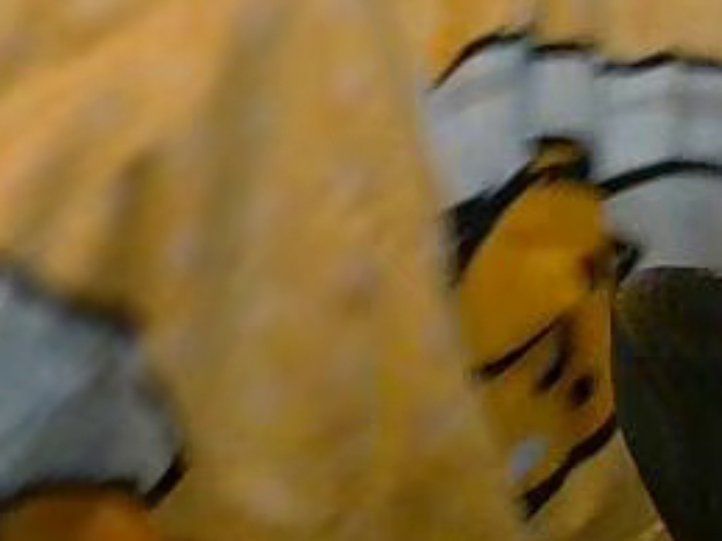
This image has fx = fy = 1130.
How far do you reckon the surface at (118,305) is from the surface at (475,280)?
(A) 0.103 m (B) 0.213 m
A

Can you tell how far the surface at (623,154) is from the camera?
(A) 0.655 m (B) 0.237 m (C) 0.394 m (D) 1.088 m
C

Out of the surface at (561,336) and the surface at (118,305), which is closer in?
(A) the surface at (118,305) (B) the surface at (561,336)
A

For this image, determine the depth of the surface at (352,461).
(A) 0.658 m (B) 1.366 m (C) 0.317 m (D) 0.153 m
C

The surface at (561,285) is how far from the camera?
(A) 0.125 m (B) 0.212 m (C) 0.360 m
C

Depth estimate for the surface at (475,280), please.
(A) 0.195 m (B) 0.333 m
B

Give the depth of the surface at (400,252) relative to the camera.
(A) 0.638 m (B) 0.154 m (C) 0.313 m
C

